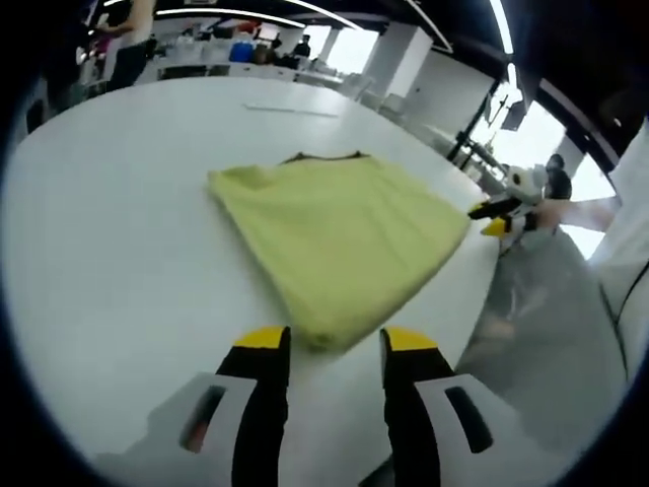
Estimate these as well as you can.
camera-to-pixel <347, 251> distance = 0.181 meters
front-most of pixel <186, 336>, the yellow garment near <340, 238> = pixel <186, 336>
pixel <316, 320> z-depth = 0.124 meters
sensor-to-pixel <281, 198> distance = 0.204 meters
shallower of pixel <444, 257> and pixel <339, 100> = pixel <444, 257>
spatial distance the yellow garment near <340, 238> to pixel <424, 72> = 5.496 meters
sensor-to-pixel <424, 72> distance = 3.524 meters
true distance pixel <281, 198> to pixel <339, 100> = 0.863 meters
